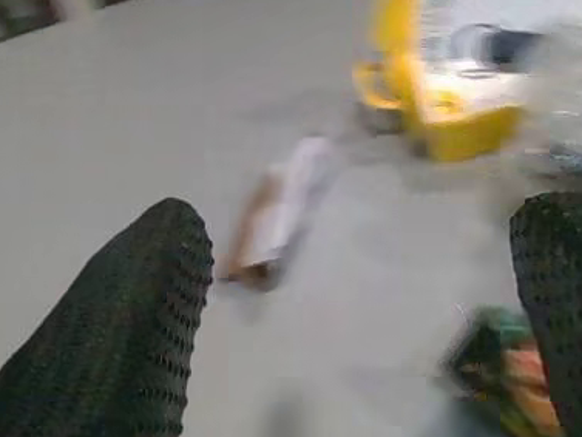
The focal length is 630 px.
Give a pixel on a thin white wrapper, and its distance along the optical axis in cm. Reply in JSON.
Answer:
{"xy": [280, 206], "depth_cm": 28.6}

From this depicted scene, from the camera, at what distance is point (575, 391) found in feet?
0.270

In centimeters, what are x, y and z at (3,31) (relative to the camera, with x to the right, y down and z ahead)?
(-46.5, -30.3, 101.0)

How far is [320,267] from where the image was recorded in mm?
280

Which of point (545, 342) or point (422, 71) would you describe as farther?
point (422, 71)

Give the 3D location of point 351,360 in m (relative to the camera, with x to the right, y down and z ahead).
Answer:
(0.022, 0.052, 0.237)

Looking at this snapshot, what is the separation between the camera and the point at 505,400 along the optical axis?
192 mm

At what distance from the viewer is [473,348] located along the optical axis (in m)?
0.201

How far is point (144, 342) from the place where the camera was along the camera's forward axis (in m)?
0.071

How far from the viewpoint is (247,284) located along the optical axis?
0.916 ft

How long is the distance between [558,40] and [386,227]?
111 millimetres

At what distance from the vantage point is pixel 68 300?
75mm

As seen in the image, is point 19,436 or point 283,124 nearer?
point 19,436

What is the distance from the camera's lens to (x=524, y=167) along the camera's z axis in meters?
0.245

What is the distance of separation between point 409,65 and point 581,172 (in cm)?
12.8

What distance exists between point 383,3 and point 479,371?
0.212m

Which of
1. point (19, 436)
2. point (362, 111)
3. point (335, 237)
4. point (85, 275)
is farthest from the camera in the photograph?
point (362, 111)

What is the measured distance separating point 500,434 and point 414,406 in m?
0.029
